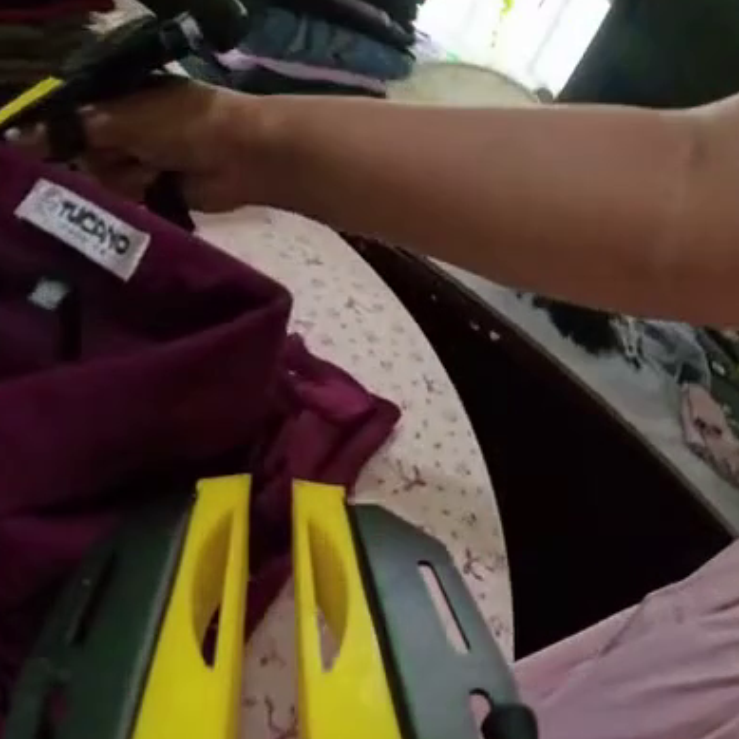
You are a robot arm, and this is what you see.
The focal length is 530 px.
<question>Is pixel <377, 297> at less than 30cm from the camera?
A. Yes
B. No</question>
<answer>B.</answer>
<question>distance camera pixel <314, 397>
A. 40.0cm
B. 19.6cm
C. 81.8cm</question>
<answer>A.</answer>
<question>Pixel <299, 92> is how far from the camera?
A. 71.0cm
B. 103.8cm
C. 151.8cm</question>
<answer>A.</answer>
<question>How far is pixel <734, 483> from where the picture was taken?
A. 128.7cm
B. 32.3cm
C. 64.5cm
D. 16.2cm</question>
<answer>C.</answer>
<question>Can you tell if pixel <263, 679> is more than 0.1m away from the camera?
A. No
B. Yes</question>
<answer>B.</answer>
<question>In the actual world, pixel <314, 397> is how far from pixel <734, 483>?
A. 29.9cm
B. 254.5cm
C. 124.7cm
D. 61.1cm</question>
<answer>D.</answer>
